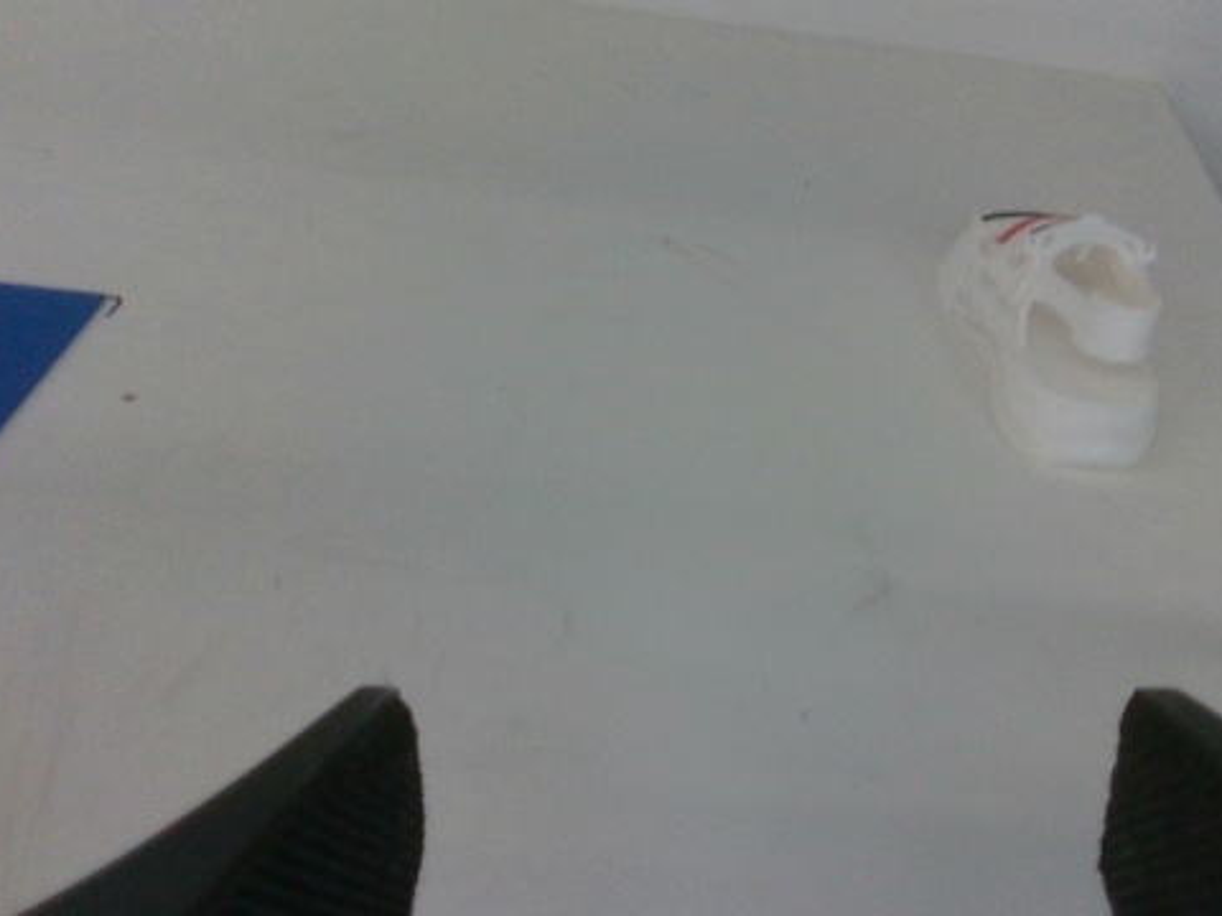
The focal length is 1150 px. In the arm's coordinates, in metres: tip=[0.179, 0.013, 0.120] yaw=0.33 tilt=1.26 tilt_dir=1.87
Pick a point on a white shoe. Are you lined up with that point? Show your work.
White shoe: at (1062, 352)
Where the gripper would land, going straight down: below the picture
Error right in the picture ~ 0.115 m
Error up in the picture ~ 0.239 m
Picture right, in the arm's axes = (cos(yaw), sin(yaw)) = (cos(0.33), sin(0.33)) = (0.946, 0.324)
Picture up, in the arm's axes = (-sin(yaw), cos(yaw)) = (-0.324, 0.946)
Move = error right * picture right + error up * picture up = 0.115 * (0.946, 0.324) + 0.239 * (-0.324, 0.946) = (0.031, 0.263) m
Target = tip + move = (0.179, 0.013) + (0.031, 0.263) = (0.210, 0.276) m
Length of the move = sqrt(0.031**2 + 0.263**2) = 0.265 m
Lined up (within 0.02 m)? 0.265 >= 0.02, so no
